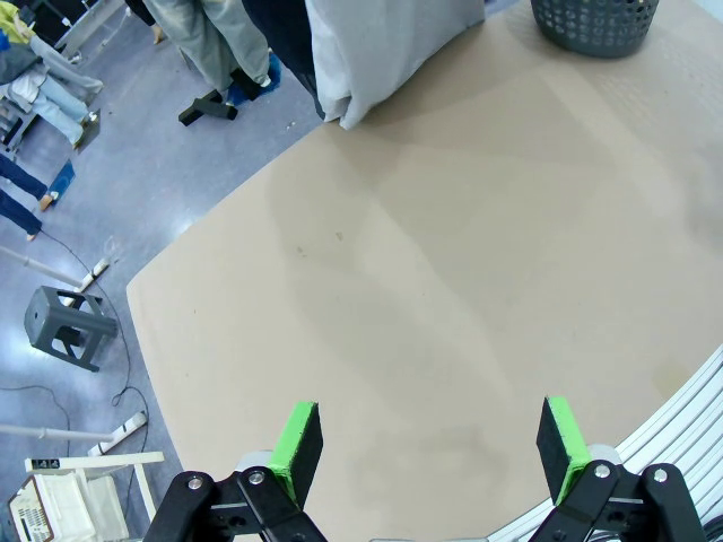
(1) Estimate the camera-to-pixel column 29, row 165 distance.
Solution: 300.3 cm.
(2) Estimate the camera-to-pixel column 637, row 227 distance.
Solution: 40.6 cm.
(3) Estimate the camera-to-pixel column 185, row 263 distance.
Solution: 61.2 cm.
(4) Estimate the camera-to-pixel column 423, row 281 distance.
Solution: 47.8 cm.
